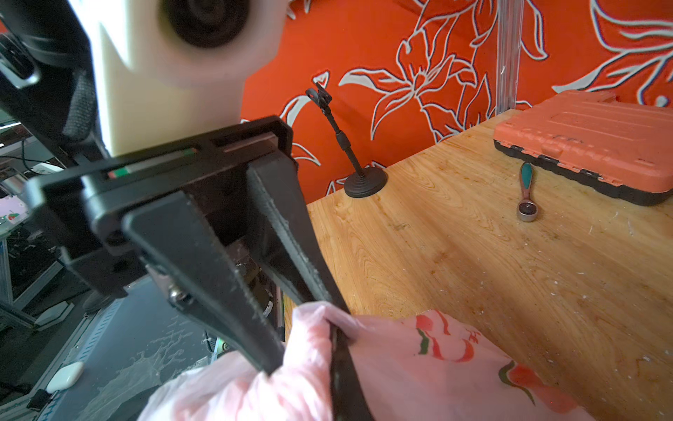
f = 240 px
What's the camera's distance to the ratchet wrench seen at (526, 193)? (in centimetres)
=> 41cm
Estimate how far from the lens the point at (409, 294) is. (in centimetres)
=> 36cm
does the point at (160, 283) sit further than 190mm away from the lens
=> nope
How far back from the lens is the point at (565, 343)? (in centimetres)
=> 26cm
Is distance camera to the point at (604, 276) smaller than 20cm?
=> nope
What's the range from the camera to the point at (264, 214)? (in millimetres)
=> 110mm
